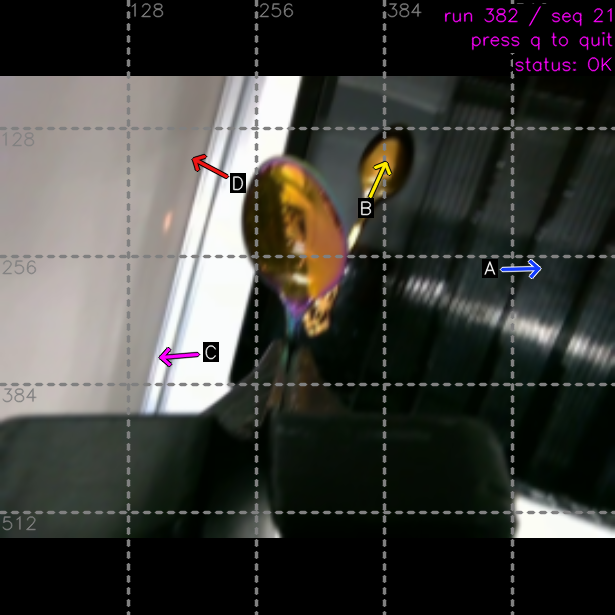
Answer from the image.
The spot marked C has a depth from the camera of 333 millimetres.
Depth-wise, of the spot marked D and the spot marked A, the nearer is the spot marked A.
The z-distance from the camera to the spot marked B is 262 millimetres.
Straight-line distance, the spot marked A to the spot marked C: 305 millimetres.
